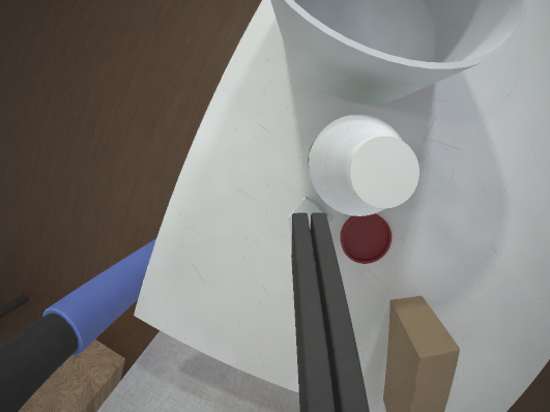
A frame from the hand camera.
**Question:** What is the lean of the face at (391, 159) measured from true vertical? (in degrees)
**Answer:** 90°

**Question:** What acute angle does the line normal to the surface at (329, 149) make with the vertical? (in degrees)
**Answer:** 66°

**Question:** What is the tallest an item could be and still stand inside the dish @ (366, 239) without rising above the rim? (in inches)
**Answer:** 0.3 inches

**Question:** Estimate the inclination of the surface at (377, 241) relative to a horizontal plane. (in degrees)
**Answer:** 0°

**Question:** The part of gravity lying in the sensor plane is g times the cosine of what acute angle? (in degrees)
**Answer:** 78°

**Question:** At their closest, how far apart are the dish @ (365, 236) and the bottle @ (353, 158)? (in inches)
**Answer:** 1.2 inches

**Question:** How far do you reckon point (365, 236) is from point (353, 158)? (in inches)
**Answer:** 8.6 inches

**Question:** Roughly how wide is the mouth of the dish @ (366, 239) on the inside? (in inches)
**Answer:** 2.0 inches

